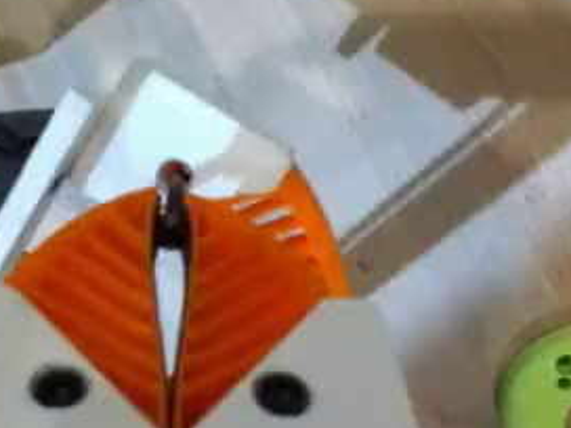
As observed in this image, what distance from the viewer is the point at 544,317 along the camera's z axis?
382 millimetres

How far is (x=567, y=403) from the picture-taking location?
0.373 metres

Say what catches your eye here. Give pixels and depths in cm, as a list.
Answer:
- thin dark screw [171,208]: 16.4 cm

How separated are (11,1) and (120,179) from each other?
0.725 feet

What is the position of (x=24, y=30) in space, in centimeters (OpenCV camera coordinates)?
(-13.4, -9.5, 37.7)

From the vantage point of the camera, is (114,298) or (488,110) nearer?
(114,298)

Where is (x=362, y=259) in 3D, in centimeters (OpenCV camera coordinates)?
(3.5, 2.1, 38.4)

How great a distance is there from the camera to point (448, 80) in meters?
0.363

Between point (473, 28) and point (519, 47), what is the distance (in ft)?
0.069

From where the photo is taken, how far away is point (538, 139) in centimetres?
36.5

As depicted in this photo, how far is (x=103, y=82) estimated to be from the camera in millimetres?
380

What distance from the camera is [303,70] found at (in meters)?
0.368

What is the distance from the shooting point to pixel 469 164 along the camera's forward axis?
0.370 metres

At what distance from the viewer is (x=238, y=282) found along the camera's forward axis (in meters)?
0.146

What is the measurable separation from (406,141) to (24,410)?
286mm

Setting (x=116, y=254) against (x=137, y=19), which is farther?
(x=137, y=19)

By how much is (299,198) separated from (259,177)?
16mm

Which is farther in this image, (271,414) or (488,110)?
(488,110)
